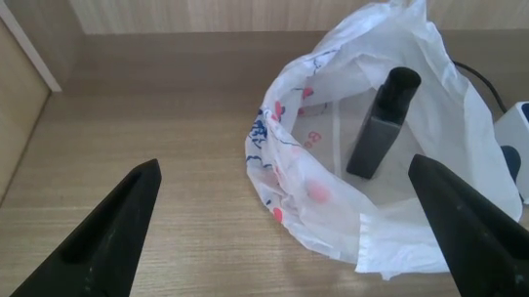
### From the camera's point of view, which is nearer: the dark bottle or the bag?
The bag.

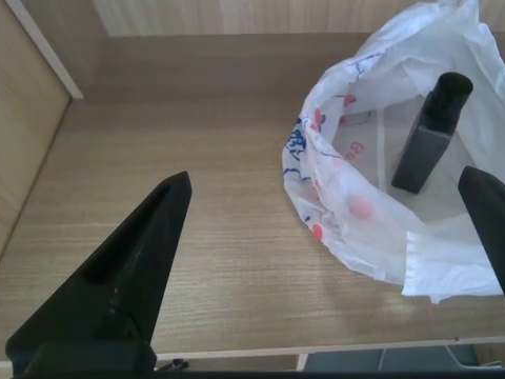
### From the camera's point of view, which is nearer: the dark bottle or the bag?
The bag.

